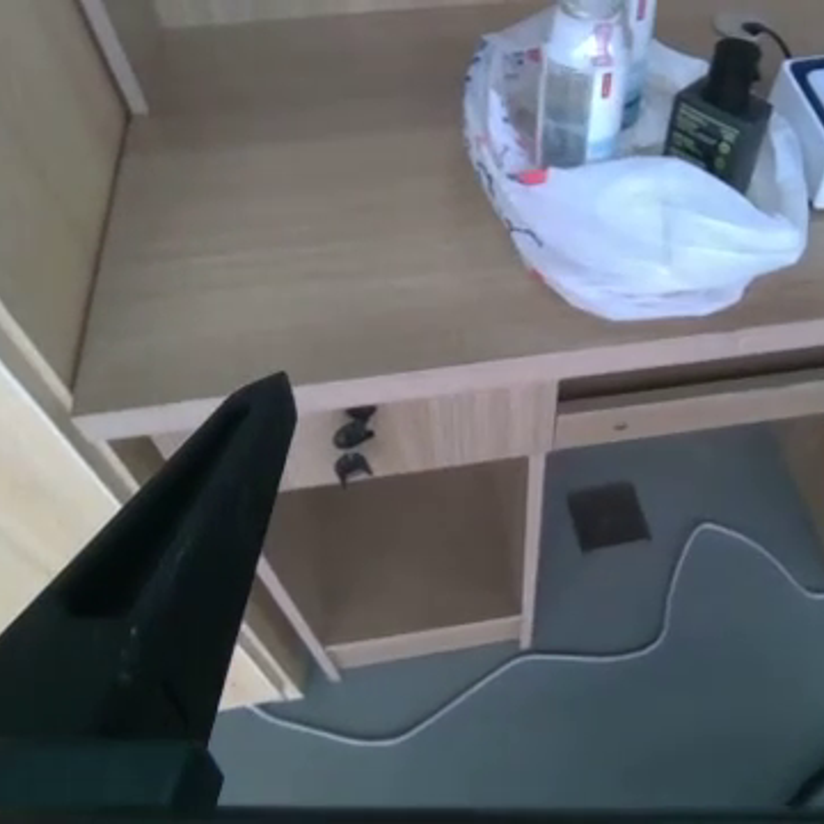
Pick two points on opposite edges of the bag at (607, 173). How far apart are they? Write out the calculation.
True span: about 23.0 cm
Edges: (465, 133), (806, 230)
Span in the image = sqrt((806 - 465)^2 + (230 - 133)^2) = 355 px
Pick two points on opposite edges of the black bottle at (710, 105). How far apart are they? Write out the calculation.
True span: about 6.1 cm
Edges: (678, 96), (768, 123)
Span in the image = sqrt((768 - 678)^2 + (123 - 96)^2) = 94 px
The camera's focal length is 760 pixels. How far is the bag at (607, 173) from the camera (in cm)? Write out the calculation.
Distance from the camera = focal length * true span / span in the image = 760 * 23.0 / 355 = 49.2 cm
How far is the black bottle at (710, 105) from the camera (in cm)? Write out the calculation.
Distance from the camera = focal length * true span / span in the image = 760 * 6.1 / 94 = 49.3 cm
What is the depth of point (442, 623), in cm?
93.7
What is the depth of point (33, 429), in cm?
45.5
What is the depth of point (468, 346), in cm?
48.6
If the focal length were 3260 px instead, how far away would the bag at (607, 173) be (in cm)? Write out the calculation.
Distance from the camera = focal length * true span / span in the image = 3260 * 23.0 / 355 = 211.2 cm
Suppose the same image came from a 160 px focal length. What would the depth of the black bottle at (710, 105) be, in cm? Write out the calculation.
Distance from the camera = focal length * true span / span in the image = 160 * 6.1 / 94 = 10.4 cm
